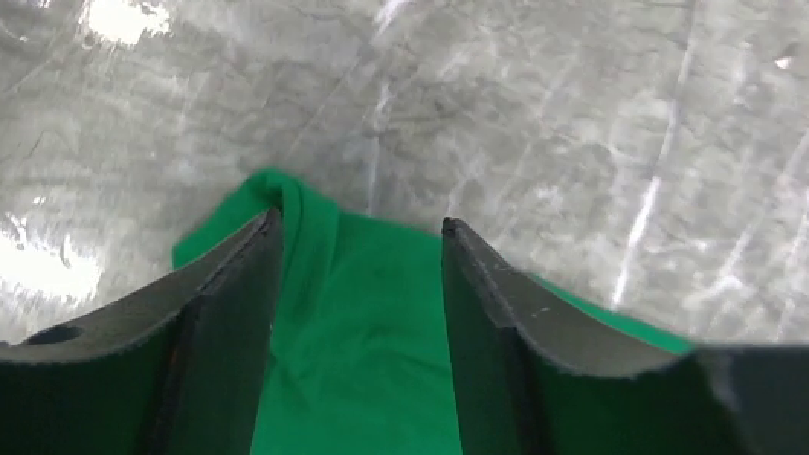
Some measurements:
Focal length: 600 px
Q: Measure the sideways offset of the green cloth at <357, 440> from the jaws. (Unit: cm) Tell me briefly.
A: About 0.4cm left, I think.
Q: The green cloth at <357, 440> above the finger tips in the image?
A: No.
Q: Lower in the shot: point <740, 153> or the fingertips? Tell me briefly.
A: The fingertips are lower in the shot.
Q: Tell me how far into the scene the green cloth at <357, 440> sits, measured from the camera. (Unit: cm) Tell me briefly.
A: That's 22.4cm.
